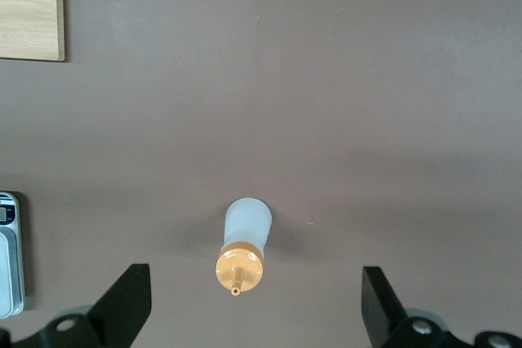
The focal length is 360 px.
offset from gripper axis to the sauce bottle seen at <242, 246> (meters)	left 0.032, down 0.085
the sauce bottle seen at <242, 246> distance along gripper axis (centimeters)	23.4
